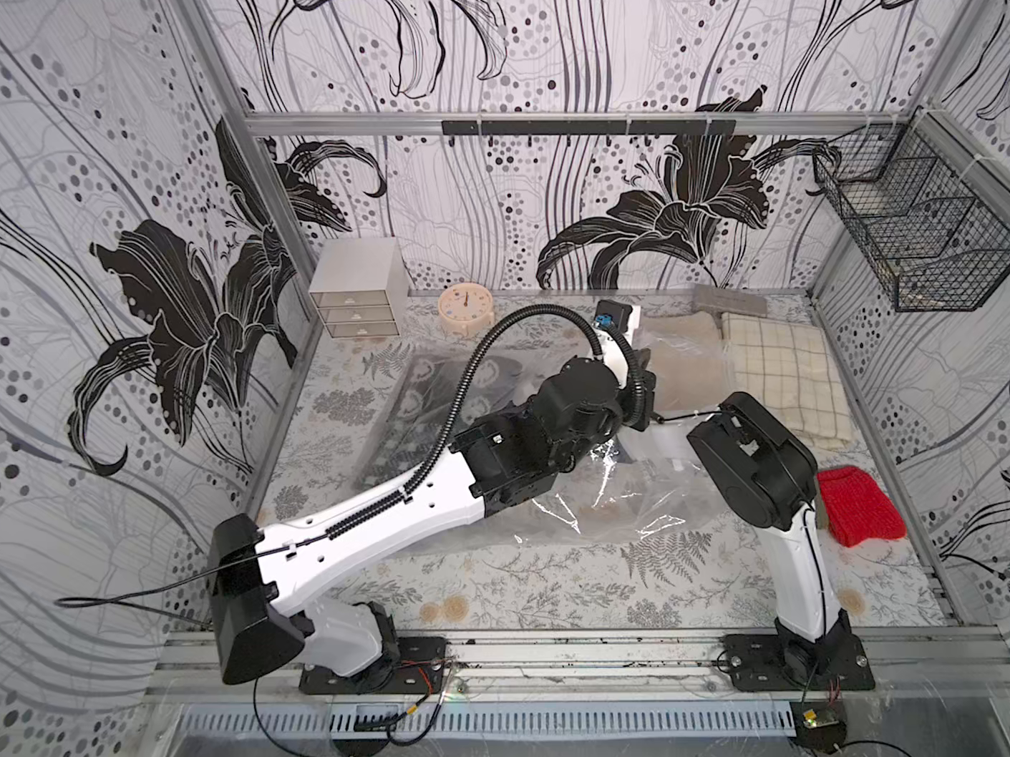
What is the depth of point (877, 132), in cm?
93.5
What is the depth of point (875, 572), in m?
0.831
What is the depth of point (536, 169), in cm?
103.7
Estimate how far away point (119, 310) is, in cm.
68.2
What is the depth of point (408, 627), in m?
0.793
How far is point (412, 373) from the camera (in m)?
1.051
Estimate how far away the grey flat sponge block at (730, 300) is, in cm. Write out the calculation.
Endpoints: (692, 297), (767, 304)
True span ~ 17.2 cm
Apparent span = sqrt((767 - 692)**2 + (304 - 297)**2) = 75 px
Focal length ~ 520 px
Distance = focal length * true span / apparent span = 520 * 17.2 / 75 = 119.3 cm
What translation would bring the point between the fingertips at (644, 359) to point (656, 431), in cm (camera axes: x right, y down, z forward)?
1.8, 9.5, 1.8
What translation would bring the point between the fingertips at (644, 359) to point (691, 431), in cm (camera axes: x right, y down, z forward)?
4.4, 8.1, -5.4
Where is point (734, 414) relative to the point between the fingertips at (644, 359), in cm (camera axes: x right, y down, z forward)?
9.8, 6.4, -4.2
